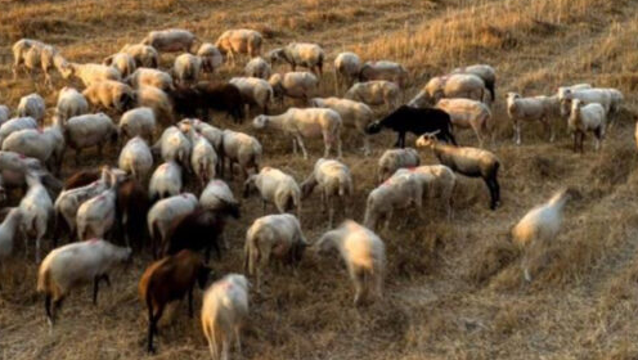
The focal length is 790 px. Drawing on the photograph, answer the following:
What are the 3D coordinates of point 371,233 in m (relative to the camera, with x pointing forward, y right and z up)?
(8.47, 0.55, -0.57)

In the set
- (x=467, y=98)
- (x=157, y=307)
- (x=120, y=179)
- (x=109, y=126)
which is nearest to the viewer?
(x=157, y=307)

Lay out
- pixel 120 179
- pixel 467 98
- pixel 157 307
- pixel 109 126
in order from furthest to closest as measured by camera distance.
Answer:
pixel 467 98, pixel 109 126, pixel 120 179, pixel 157 307

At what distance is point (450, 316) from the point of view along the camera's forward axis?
8098 mm

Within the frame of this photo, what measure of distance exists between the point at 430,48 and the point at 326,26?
3.64m

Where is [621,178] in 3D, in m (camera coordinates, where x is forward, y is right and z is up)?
(11.49, 4.24, 0.03)

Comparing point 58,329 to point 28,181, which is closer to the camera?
point 58,329

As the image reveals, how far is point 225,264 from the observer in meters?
8.90

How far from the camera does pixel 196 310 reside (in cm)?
799

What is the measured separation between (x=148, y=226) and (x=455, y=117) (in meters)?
5.63

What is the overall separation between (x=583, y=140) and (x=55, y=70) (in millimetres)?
10030

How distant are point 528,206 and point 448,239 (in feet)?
5.22

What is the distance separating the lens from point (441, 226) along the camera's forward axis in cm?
974

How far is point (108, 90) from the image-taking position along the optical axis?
12.4 m

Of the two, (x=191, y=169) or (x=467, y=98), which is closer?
(x=191, y=169)

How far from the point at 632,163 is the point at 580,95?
5.15 feet

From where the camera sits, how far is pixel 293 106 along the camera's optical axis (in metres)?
14.2

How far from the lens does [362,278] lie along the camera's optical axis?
323 inches

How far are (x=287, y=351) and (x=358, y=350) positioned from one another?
0.68m

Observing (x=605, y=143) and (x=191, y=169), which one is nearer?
(x=191, y=169)

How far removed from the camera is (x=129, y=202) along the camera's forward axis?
8.91 m

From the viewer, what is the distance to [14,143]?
33.3 ft

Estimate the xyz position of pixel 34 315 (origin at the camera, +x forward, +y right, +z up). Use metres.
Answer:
(7.73, -2.85, -1.36)
